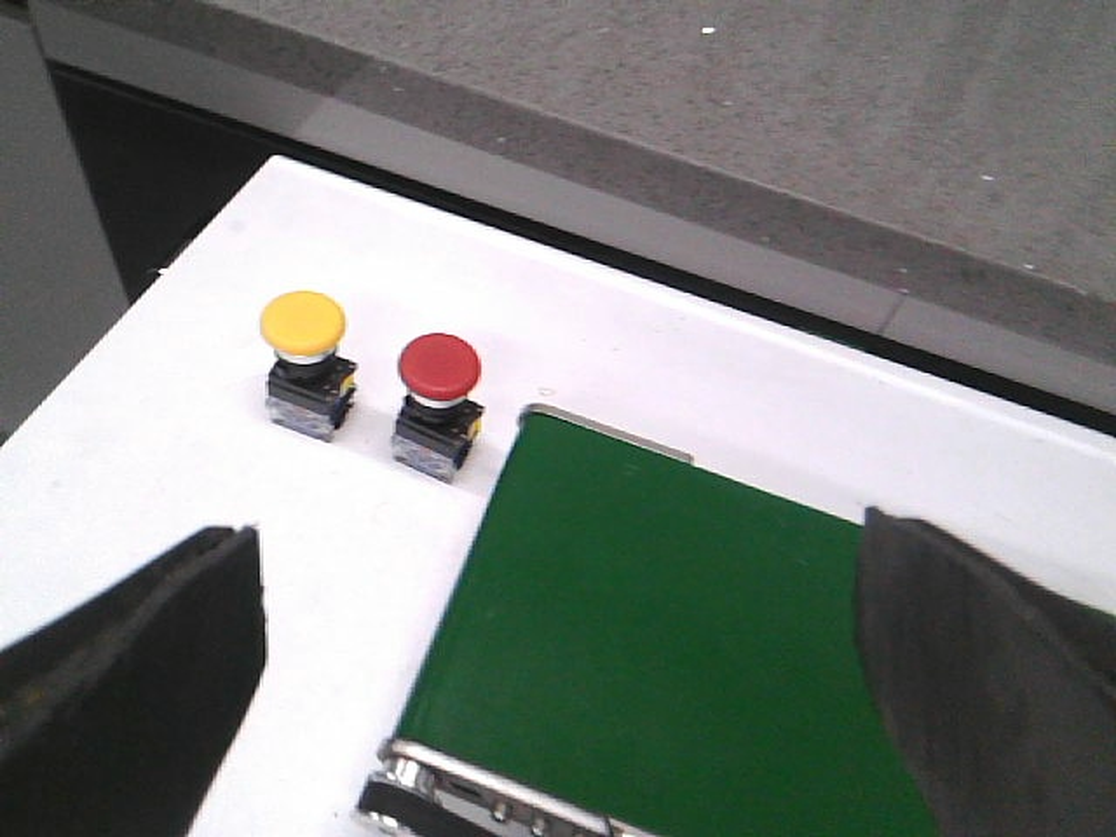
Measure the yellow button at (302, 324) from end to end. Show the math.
Real span ≈ 3.7 cm
Edges: (260, 324), (344, 324)
Span in the image = 344 − 260 = 84 px
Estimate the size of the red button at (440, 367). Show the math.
Real span ≈ 3.6 cm
Edges: (400, 367), (480, 367)
Span in the image = 480 − 400 = 80 px
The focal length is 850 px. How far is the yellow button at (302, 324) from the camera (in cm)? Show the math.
Depth = focal length × real span / span in the image = 850 × 3.7 / 84 = 37.4 cm
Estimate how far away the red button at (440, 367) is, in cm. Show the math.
Depth = focal length × real span / span in the image = 850 × 3.6 / 80 = 38.2 cm
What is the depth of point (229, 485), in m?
0.418
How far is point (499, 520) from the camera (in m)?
0.353
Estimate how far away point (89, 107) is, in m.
0.617
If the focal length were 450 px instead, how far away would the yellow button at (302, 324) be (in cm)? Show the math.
Depth = focal length × real span / span in the image = 450 × 3.7 / 84 = 19.8 cm
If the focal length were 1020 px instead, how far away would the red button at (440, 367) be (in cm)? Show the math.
Depth = focal length × real span / span in the image = 1020 × 3.6 / 80 = 45.9 cm
